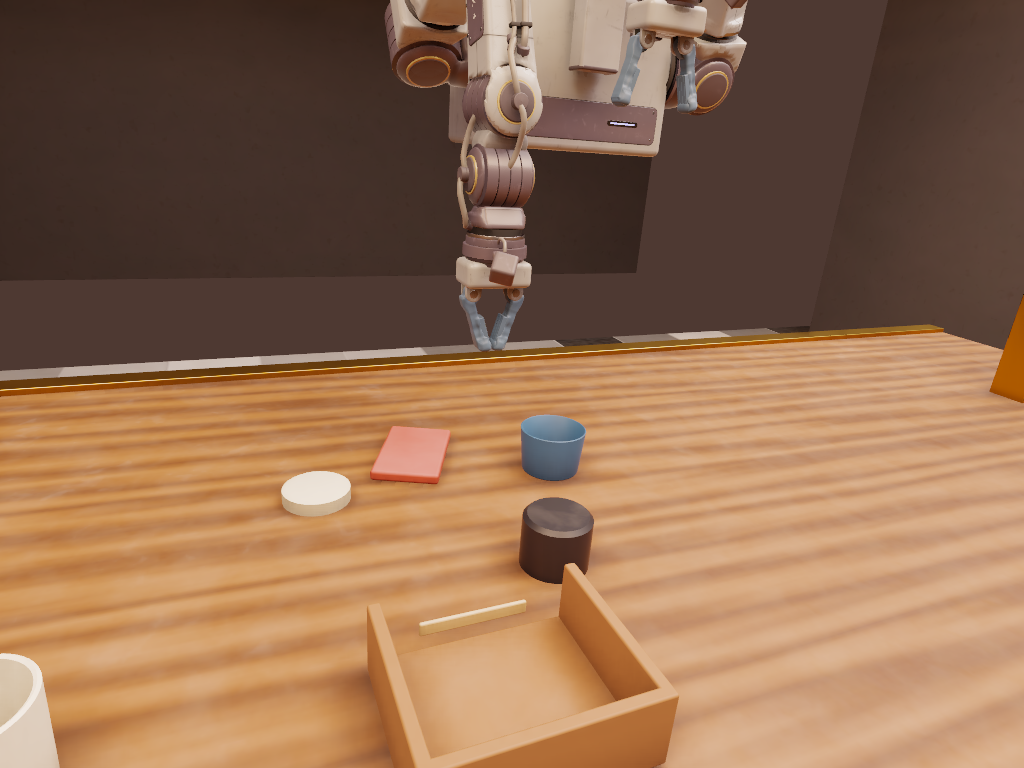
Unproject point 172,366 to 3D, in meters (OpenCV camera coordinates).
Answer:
(-1.932, -0.100, 3.675)

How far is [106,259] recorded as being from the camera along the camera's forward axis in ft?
17.798

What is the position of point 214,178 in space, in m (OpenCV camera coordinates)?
(-2.544, -1.757, 5.522)

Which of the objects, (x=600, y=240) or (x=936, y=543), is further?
(x=600, y=240)

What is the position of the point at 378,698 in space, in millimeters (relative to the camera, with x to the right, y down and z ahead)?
(-92, 218, 447)

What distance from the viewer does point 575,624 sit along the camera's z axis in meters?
0.516

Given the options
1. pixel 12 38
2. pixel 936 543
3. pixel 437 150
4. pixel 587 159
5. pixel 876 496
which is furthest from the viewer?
pixel 587 159

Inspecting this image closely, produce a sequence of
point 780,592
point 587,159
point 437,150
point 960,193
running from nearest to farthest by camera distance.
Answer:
point 780,592 < point 960,193 < point 437,150 < point 587,159

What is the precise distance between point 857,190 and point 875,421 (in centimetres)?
430.7

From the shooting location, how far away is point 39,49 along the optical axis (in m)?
4.793

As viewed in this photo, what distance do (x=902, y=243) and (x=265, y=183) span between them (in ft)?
16.566

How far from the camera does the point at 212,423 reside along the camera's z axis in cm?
86.2

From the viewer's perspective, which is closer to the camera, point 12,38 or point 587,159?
point 12,38

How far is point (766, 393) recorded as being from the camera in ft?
3.685

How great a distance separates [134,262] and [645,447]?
585.4 cm

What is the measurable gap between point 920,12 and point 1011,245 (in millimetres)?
1637

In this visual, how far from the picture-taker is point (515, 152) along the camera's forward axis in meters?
0.640

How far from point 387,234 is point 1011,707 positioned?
6208 mm

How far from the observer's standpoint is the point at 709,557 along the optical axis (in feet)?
2.141

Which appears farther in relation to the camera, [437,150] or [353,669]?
[437,150]

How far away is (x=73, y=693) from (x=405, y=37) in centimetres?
74.4

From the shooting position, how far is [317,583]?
57.4 centimetres

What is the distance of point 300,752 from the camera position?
0.418 meters
